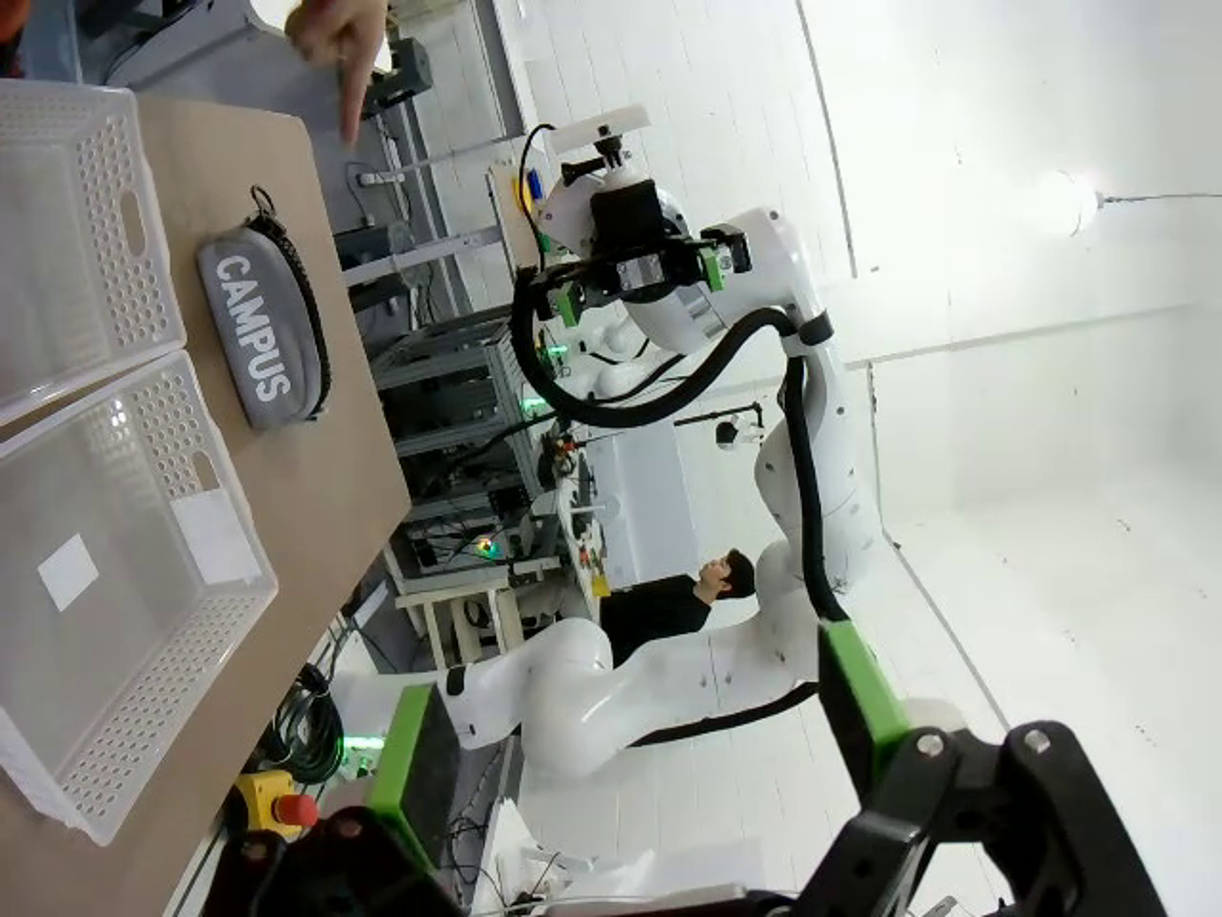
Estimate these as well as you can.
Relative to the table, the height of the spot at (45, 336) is 0 mm.
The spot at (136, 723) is 35 mm above the table.
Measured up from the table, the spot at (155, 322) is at 52 mm.
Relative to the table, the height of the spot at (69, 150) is 0 mm.
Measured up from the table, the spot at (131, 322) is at 30 mm.
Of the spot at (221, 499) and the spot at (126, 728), the spot at (126, 728) is lower.
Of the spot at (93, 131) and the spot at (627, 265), the spot at (627, 265) is higher.
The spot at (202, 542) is 21 mm above the table.
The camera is 412 mm above the table.
